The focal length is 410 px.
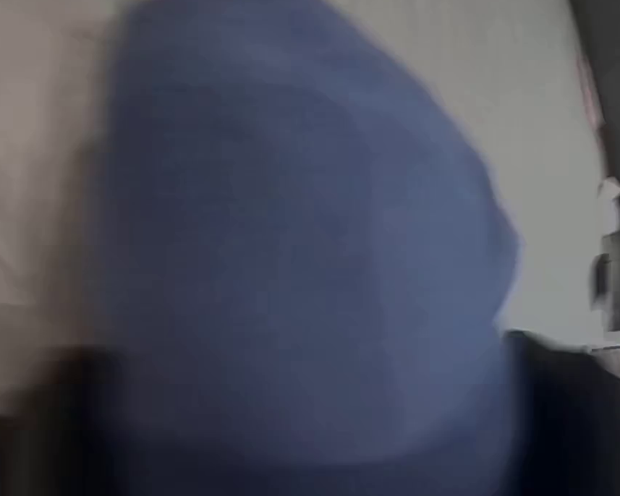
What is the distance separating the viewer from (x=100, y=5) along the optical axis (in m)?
0.073

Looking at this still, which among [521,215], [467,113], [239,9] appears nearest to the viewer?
[239,9]

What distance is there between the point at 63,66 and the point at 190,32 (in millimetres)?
34

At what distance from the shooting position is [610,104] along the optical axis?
896 mm

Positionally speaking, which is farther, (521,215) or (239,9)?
(521,215)

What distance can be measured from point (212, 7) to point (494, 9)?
30.9 centimetres

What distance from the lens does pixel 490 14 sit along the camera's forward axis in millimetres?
277

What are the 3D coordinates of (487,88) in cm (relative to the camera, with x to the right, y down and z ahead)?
(12.7, -11.0, 25.7)

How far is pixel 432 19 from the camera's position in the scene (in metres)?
0.194

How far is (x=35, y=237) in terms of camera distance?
0.072 meters

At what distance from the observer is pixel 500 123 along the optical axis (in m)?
0.275

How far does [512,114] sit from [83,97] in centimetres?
32.6

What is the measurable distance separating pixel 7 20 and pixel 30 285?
53 mm

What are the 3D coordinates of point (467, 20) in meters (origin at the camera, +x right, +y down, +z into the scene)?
(0.109, -0.152, 0.236)

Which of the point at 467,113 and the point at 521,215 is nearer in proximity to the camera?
the point at 467,113

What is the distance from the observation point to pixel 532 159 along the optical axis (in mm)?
346

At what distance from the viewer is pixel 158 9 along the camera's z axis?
8.4cm

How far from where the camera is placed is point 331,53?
0.125 m

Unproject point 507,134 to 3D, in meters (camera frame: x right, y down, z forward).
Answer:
(0.154, -0.083, 0.286)

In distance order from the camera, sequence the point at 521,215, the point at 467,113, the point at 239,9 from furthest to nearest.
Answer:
the point at 521,215, the point at 467,113, the point at 239,9

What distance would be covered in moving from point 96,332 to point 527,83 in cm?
42.7
